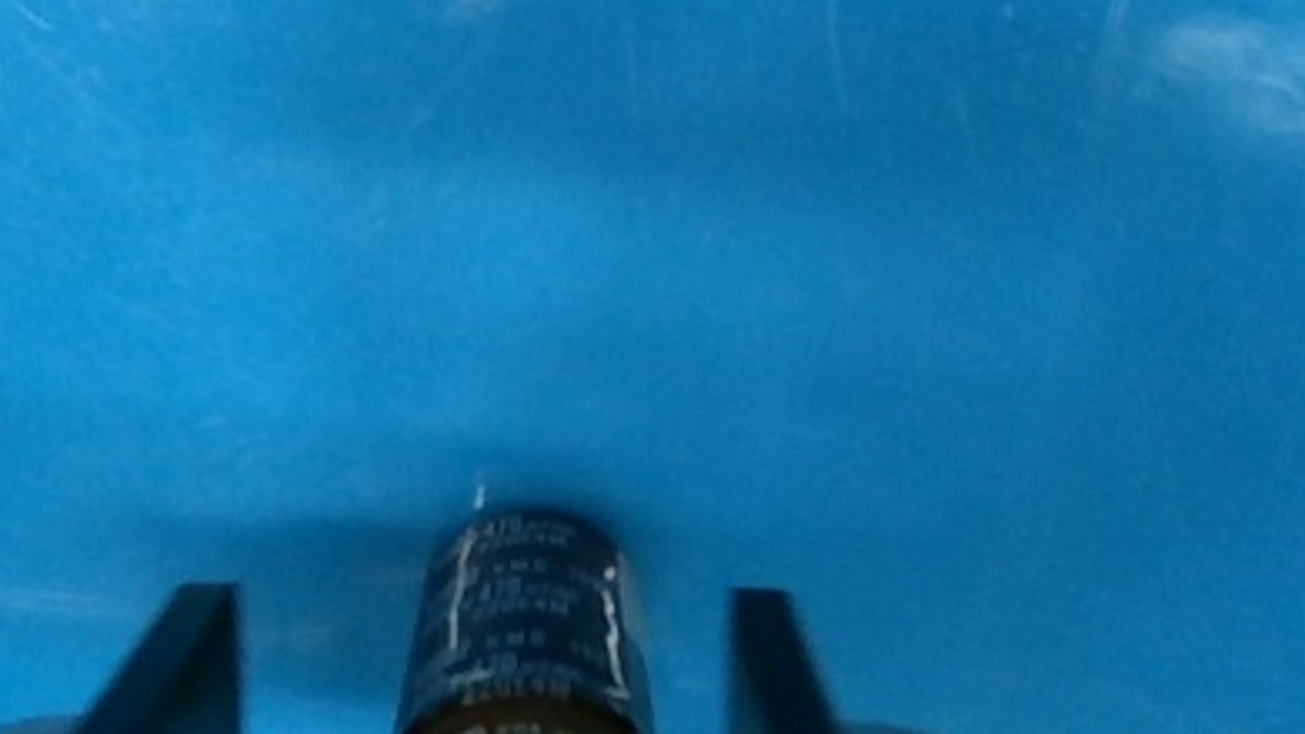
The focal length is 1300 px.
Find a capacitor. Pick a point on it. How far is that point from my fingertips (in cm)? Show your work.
Where the fingertips would meet: at (480, 696), depth ≈ 16.4 cm
Capacitor: at (525, 712), depth ≈ 13.8 cm
Ahead = object depth - fingertip depth = 13.8 - 16.4 = -2.6 cm
Right of the fingertips ≈ 0.7 cm
Down from the fingertips ≈ -0.8 cm
Total distance = sqrt(ahead^2 + right^2 + down^2) = sqrt((-2.6)^2 + 0.7^2 + (-0.8)^2) = 2.8 cm
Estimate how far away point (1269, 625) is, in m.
0.18
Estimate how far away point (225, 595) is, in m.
0.16
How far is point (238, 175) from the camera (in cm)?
16.4
